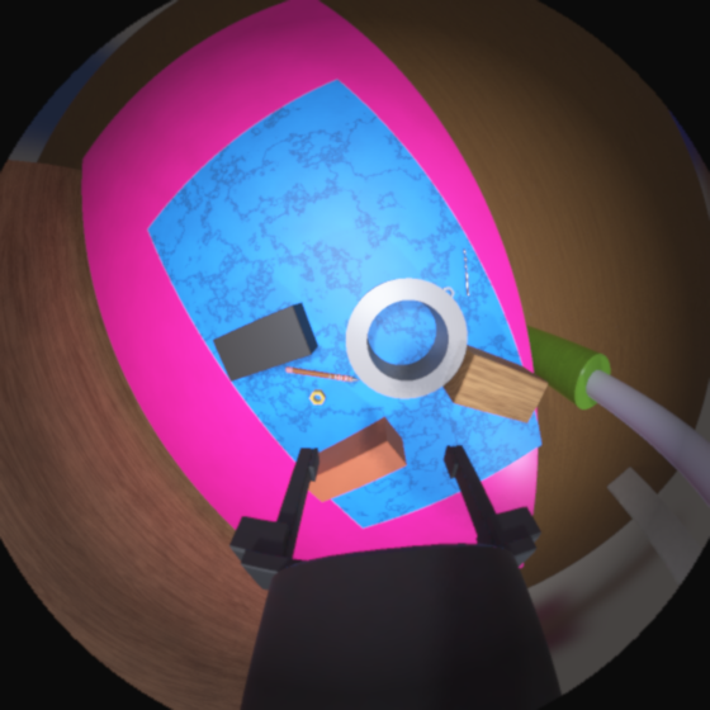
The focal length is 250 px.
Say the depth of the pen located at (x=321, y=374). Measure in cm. 28
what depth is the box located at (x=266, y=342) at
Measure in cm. 24
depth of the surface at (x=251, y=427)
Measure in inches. 12
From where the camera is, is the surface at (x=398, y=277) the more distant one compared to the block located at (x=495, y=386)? Yes.
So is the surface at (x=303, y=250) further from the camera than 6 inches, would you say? Yes.
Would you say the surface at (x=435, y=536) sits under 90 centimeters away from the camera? Yes.
